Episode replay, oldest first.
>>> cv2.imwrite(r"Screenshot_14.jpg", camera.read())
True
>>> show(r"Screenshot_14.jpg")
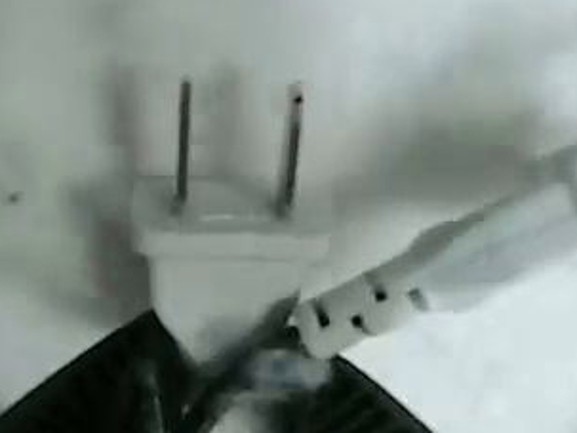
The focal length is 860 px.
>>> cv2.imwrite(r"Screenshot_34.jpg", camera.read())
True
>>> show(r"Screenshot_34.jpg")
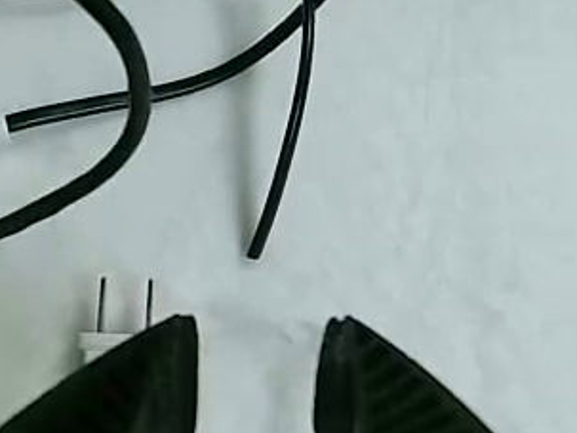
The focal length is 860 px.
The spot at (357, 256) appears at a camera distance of 10.1 inches.
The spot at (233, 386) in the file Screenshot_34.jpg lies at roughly 9.2 inches from the camera.
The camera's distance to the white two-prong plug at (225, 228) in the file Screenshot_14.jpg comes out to 4.1 inches.
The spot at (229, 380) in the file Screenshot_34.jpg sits 9.3 inches from the camera.
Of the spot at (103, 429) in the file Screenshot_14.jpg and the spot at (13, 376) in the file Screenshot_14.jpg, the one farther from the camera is the spot at (13, 376) in the file Screenshot_14.jpg.
